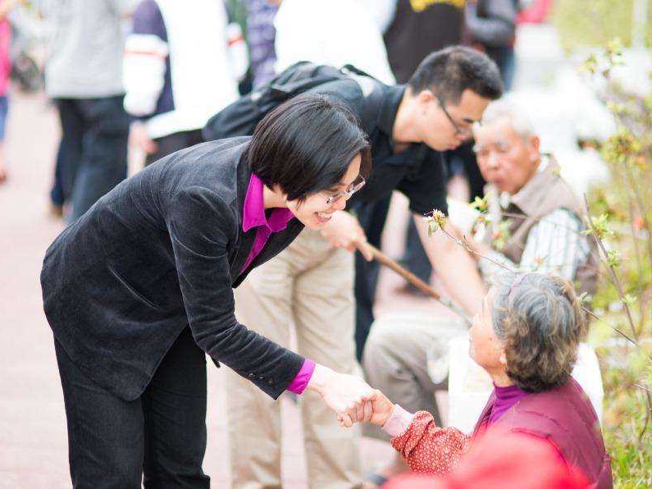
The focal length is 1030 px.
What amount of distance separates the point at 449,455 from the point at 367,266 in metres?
2.79

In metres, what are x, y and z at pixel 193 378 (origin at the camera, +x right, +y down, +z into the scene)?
(-0.38, 0.38, 2.97)

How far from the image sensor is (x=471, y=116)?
3.62 metres

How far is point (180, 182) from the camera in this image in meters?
2.55

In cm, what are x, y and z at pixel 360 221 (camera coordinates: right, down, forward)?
(17, -12, 516)

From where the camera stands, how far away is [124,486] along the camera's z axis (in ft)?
9.13

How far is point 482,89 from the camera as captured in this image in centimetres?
360

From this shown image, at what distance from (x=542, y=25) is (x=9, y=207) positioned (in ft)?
45.2

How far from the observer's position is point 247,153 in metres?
2.59

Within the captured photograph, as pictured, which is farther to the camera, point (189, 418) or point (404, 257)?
point (404, 257)

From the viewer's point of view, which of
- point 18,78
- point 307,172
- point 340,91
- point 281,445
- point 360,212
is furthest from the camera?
point 18,78

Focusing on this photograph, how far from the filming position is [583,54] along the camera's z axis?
856 cm

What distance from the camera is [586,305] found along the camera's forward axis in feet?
13.4

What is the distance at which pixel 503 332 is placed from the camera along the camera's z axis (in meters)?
2.62

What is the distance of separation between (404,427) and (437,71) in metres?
1.38

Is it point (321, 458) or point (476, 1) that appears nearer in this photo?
point (321, 458)

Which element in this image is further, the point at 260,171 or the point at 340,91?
the point at 340,91

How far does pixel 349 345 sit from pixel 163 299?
1332 mm

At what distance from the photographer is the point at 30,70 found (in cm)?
1327

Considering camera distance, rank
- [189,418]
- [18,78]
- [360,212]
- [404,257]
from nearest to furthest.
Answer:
[189,418], [360,212], [404,257], [18,78]

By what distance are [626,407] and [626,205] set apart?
2361 millimetres

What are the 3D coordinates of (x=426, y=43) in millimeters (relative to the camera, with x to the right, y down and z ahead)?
(645, -1299, 6664)

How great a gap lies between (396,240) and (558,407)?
511cm
